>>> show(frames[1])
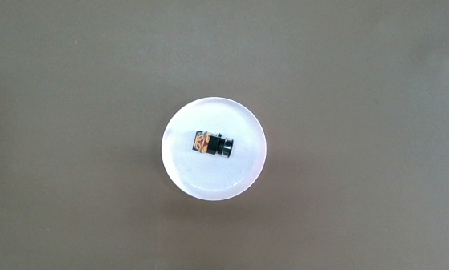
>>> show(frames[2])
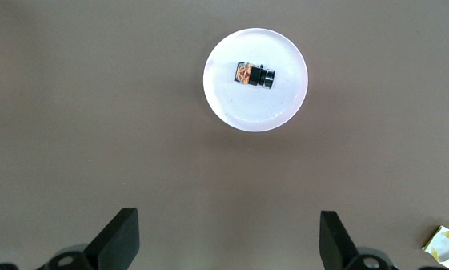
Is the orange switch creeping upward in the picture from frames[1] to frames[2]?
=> yes
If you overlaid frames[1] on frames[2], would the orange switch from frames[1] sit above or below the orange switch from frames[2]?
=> below
